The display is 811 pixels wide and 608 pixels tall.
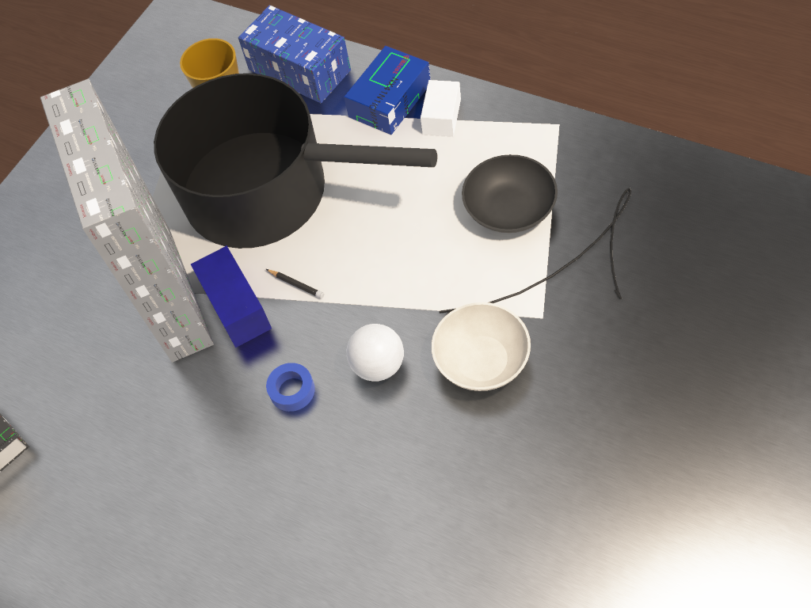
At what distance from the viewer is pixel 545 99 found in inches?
53.51

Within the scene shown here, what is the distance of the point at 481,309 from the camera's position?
3.821ft

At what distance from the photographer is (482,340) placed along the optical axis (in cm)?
117.3

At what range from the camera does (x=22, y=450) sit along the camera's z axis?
45.86 inches

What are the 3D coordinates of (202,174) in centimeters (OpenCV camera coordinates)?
(-27.7, -17.7, 134.7)

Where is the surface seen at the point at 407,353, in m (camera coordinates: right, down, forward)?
(0.002, 0.059, 1.179)

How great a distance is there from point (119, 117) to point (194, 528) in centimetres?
63.9

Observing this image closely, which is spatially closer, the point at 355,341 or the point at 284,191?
the point at 355,341

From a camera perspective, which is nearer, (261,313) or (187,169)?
(261,313)

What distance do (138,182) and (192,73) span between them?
30.1 cm

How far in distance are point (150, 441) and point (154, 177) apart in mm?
395

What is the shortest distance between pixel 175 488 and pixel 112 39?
1.647m

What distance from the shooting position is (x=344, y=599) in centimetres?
103.8

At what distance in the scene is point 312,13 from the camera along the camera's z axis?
2419mm

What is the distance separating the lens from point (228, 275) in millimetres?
1200

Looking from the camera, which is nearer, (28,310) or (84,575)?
(84,575)

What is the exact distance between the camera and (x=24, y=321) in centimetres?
126.0
